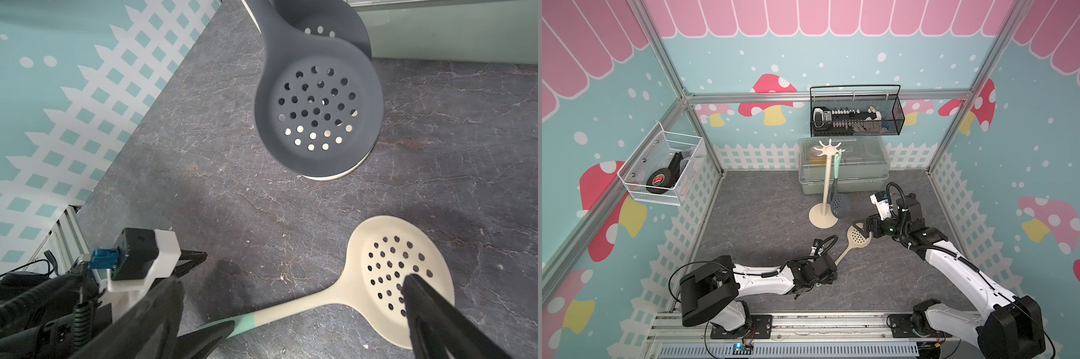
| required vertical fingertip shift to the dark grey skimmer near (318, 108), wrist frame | up by 0.041 metres |
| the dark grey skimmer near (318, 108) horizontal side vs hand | right |
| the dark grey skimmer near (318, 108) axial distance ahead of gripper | 0.129 metres |
